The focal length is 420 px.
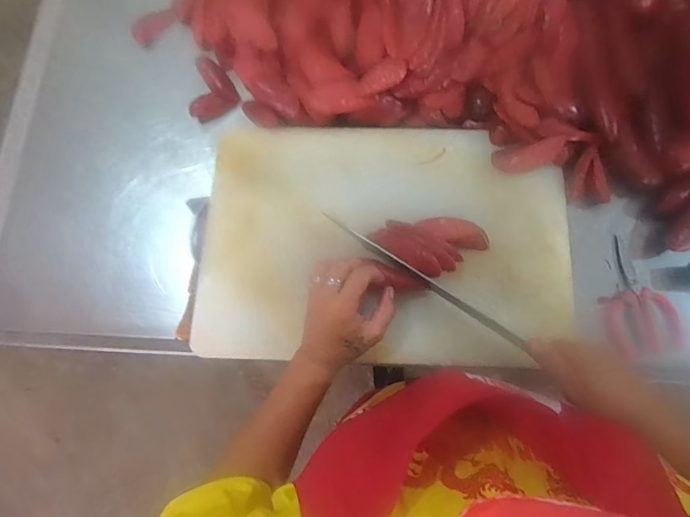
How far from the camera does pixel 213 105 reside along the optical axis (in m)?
0.601

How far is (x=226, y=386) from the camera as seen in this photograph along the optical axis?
4.877 ft

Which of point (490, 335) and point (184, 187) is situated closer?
point (490, 335)

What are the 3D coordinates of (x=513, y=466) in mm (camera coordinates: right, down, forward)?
(106, 131, 259)

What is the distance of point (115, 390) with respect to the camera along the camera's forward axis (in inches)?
56.04

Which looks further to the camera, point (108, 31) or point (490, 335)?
point (108, 31)

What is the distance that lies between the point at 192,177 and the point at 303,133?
0.168m

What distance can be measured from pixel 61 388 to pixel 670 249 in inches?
65.25

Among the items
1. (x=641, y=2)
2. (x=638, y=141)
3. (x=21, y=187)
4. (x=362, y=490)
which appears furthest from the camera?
(x=21, y=187)

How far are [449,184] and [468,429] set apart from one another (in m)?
0.316

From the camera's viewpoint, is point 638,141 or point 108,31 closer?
point 638,141

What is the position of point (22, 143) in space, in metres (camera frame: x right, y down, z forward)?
(-0.447, -0.160, 0.626)

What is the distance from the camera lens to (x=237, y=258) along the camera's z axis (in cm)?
52.8

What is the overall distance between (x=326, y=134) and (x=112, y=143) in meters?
0.310

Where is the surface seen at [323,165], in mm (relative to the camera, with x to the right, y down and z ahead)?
(-27, -120, 546)

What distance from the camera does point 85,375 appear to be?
1.419m

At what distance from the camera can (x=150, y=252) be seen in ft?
1.903

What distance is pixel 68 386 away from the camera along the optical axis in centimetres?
141.7

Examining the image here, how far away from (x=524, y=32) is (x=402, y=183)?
0.233 m

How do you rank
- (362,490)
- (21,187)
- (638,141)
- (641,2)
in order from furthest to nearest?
(21,187) > (638,141) > (641,2) > (362,490)

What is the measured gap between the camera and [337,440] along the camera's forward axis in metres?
0.313

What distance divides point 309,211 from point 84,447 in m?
1.332

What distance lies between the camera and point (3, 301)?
588mm
